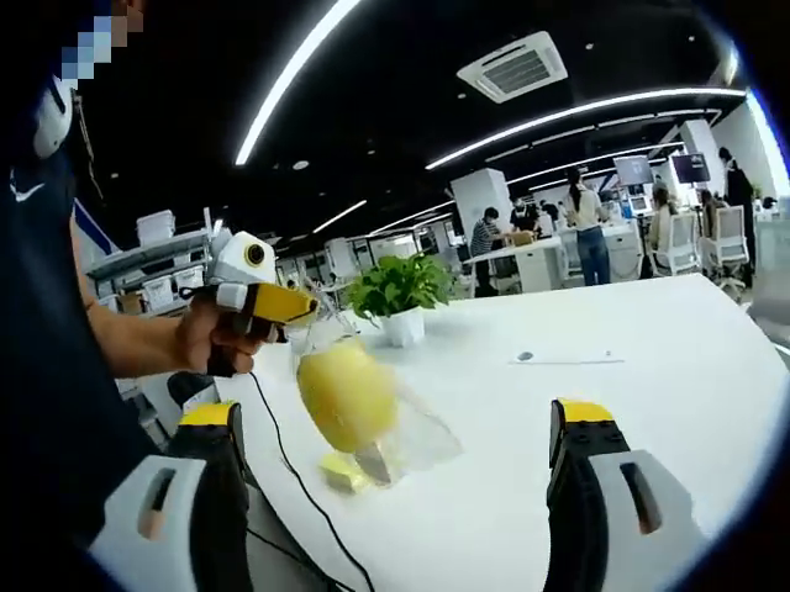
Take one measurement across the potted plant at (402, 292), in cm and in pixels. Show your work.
True size ≈ 27.2 cm
Edge pixels: (381, 318), (431, 257)
Size in the image = sqrt((431 - 381)^2 + (318 - 257)^2) = 79 px
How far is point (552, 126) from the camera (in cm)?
329.8
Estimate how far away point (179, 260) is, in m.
2.01
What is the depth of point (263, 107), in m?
1.56
